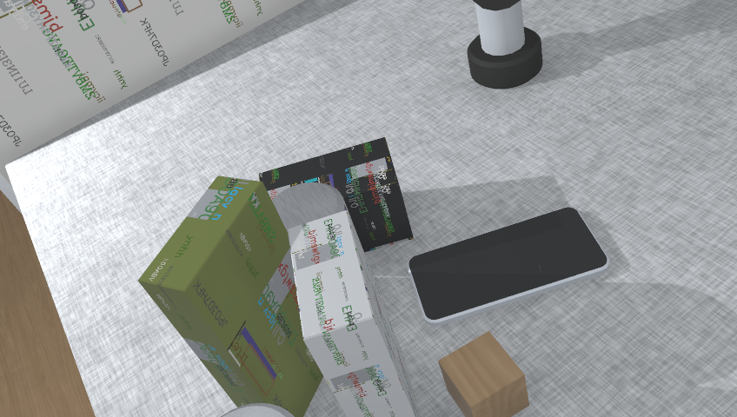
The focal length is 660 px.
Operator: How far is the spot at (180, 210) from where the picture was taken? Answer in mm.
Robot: About 720 mm
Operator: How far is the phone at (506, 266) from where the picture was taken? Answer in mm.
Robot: About 548 mm
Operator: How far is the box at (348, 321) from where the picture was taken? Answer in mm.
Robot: About 342 mm
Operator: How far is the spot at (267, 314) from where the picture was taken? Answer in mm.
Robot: About 443 mm
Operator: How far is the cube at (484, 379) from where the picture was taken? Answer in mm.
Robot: About 443 mm
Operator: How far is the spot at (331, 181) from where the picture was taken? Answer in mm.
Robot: About 577 mm
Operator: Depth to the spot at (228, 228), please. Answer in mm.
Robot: About 395 mm
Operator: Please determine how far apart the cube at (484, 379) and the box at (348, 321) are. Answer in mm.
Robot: About 146 mm
